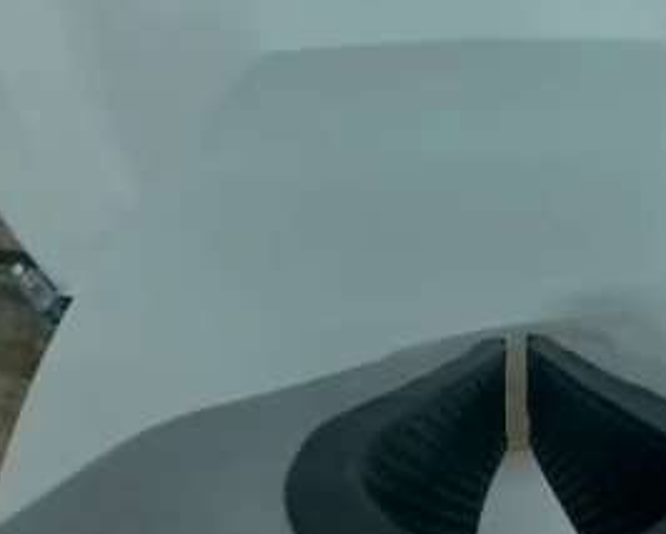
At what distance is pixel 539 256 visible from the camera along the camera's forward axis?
1.110 feet

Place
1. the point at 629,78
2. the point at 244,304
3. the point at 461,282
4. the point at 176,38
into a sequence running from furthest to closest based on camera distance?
the point at 176,38 > the point at 629,78 > the point at 244,304 > the point at 461,282

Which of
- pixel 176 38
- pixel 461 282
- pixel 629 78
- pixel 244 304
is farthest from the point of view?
pixel 176 38

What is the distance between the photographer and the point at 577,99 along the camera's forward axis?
0.49m

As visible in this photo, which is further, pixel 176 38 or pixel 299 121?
pixel 176 38

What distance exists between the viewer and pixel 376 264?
392mm

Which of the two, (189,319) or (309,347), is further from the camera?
(189,319)

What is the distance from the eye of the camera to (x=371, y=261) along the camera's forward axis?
395 mm

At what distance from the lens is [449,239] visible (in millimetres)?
386

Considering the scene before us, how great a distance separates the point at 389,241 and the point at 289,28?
682 mm

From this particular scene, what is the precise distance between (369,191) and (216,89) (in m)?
0.73

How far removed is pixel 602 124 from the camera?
0.44 metres

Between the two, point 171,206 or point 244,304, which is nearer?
point 244,304

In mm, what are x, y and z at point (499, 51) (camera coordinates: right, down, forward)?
(333, -465, 679)

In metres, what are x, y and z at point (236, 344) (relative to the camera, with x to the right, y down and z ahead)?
(-0.087, 0.070, 0.377)

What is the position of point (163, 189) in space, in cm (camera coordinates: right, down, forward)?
(-24.5, -9.8, 57.5)

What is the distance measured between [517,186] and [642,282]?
0.19 meters

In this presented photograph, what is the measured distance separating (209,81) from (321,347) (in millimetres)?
881

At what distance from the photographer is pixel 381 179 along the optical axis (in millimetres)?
475

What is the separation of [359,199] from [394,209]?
0.159ft

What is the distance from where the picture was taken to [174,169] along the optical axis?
606 millimetres

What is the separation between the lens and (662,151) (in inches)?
14.48

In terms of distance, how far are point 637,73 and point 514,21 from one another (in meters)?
0.32
